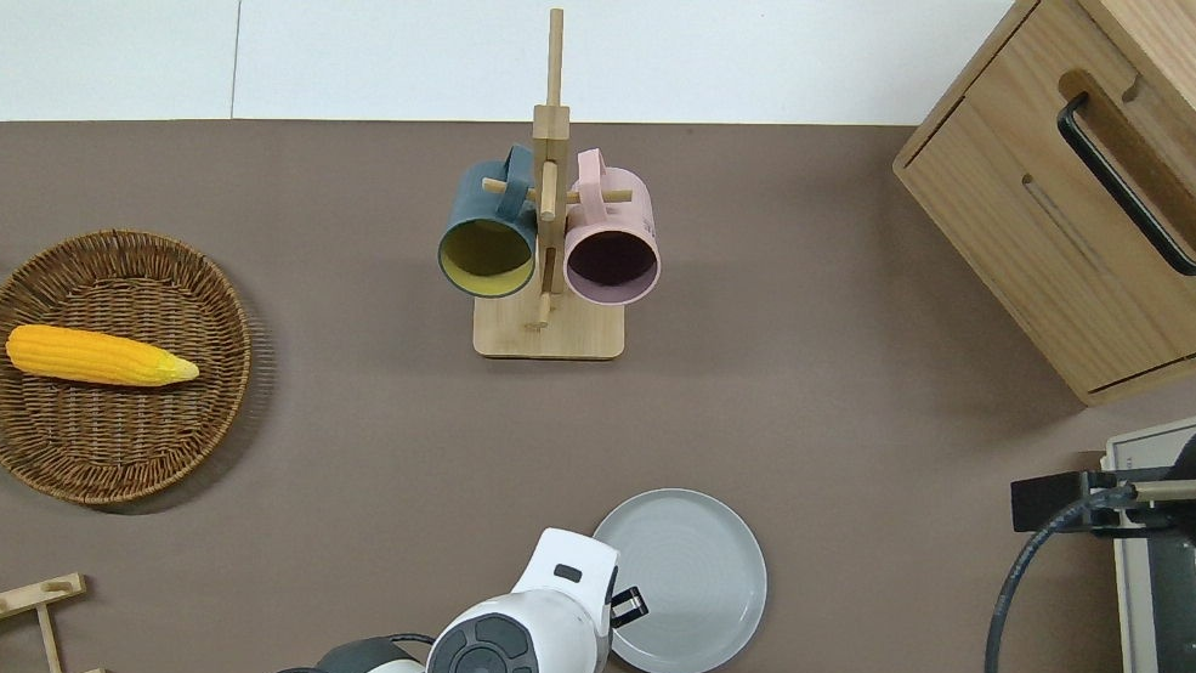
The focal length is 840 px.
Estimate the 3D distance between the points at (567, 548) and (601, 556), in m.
0.028
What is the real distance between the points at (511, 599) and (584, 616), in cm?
8.9
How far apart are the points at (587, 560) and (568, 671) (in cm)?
12.2
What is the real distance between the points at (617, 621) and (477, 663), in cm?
24.5
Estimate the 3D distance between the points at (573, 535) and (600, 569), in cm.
3.6
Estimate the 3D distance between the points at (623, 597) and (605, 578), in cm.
12.7
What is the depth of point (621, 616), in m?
0.735
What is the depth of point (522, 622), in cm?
52.0
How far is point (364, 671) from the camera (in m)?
0.570
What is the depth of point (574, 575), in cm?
64.5
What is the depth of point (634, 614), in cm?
76.1
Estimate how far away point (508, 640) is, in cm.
50.7
